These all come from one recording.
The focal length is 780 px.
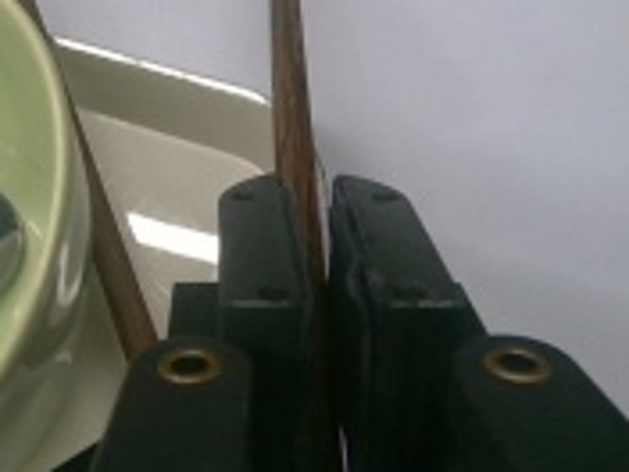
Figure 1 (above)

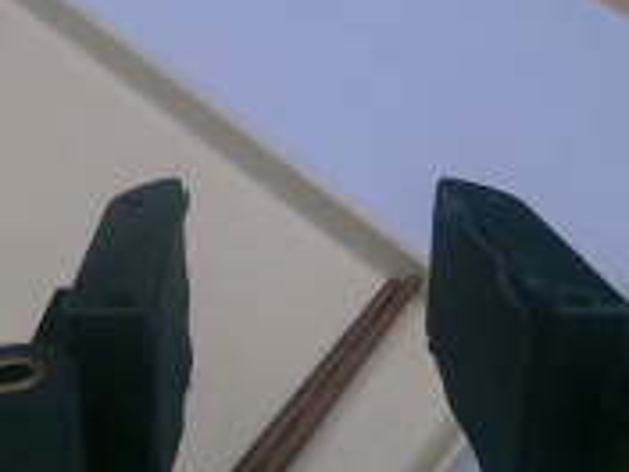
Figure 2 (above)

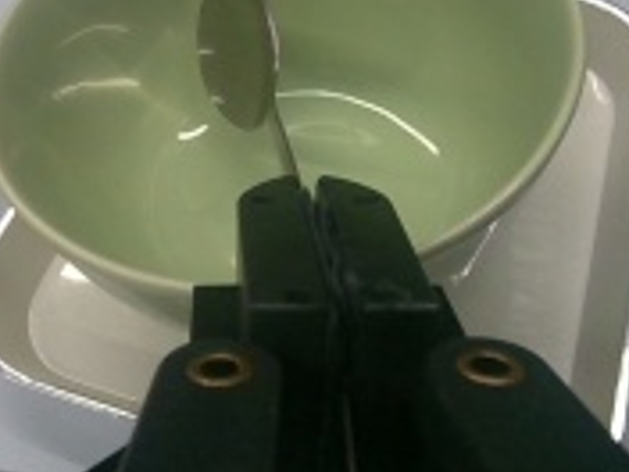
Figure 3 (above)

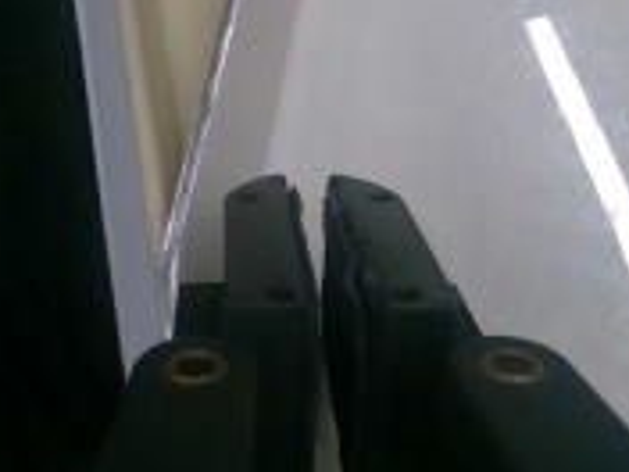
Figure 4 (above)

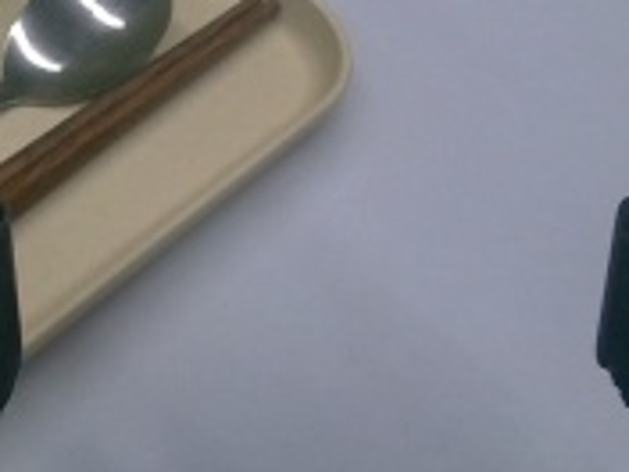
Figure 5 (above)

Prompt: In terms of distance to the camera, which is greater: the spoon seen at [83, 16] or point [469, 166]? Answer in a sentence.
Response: Ranking the spoon seen at [83, 16] and point [469, 166] by depth, the farther comes out as point [469, 166].

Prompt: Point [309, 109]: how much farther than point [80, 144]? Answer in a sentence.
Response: In this image, point [309, 109] is behind point [80, 144] by roughly 0.032 m.

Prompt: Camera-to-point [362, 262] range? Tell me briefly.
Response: Along the camera's viewing axis, point [362, 262] is 0.196 m out.

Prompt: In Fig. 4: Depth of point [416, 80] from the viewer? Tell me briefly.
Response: Looking through the camera, point [416, 80] is about 0.182 m away.

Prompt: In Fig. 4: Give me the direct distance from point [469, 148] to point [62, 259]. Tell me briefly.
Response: Point [469, 148] and point [62, 259] sit about 0.130 m from each other.

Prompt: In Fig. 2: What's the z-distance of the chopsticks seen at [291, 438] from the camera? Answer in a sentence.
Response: The range from the camera to the chopsticks seen at [291, 438] is 0.214 m.

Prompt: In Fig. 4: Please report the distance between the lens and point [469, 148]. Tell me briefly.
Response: From the lens, point [469, 148] is about 0.177 m away.

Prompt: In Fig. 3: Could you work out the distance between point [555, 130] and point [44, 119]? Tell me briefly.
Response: The 3D distance between point [555, 130] and point [44, 119] comes to 0.107 m.

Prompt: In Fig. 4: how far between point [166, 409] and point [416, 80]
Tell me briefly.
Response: Point [166, 409] and point [416, 80] are 0.133 m apart.

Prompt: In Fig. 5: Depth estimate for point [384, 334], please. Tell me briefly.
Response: Measured from the camera, point [384, 334] is 0.186 m away.

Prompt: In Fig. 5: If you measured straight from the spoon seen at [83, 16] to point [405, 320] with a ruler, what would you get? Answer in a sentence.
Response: The Euclidean distance from the spoon seen at [83, 16] to point [405, 320] measures 0.112 m.

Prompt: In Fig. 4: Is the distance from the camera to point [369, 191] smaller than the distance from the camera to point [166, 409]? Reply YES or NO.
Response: NO

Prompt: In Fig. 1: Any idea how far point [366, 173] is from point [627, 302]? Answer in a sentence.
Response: A straight line from point [366, 173] to point [627, 302] would be 0.063 m long.

